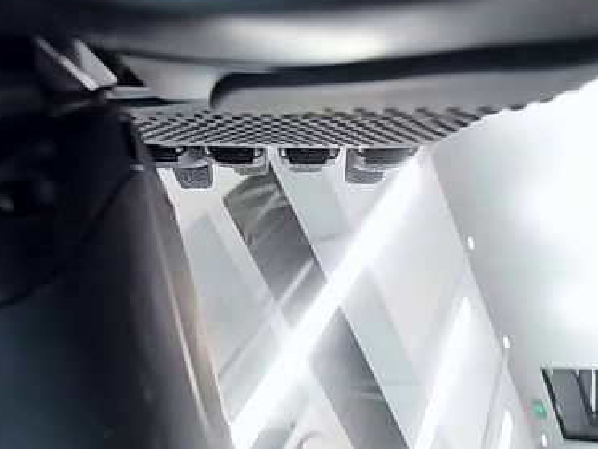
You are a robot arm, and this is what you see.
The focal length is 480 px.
Prompt: camera to the spot at pixel (246, 84) distance pls
In cm, please. Number only.
Response: 6.3

Prompt: How far away from the viewer does the spot at pixel (156, 175) sit? In cm, please. Number only.
Response: 7.5

Prompt: Estimate how far from the lens the spot at pixel (223, 419) is. In cm, please. Number only.
Response: 9.2

